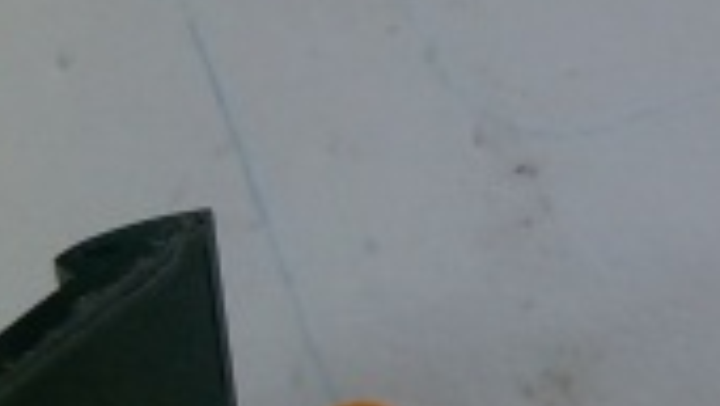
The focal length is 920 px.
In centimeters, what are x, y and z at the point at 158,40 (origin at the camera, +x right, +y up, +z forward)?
(-5.0, 4.2, 25.5)

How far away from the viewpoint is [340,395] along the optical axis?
19.6 centimetres

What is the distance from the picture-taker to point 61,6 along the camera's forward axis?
0.266m

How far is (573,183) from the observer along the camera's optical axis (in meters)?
0.216

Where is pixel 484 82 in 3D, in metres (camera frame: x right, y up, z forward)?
(0.032, 0.031, 0.236)

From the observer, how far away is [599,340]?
0.638 feet

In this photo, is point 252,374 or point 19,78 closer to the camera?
point 252,374

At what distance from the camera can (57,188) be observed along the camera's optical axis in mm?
233

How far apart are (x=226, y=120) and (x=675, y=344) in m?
0.121

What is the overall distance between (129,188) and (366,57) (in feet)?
0.215

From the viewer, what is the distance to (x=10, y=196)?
0.233 metres

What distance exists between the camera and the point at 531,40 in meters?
0.242

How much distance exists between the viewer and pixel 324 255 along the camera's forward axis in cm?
21.5

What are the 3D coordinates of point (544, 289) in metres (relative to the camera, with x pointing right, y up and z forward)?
(0.041, -0.019, 0.202)

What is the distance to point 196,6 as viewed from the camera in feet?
0.853

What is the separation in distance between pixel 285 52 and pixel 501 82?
56mm

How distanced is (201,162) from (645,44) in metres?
0.117

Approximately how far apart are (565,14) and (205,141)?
0.099 metres

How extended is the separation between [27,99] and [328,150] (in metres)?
0.076
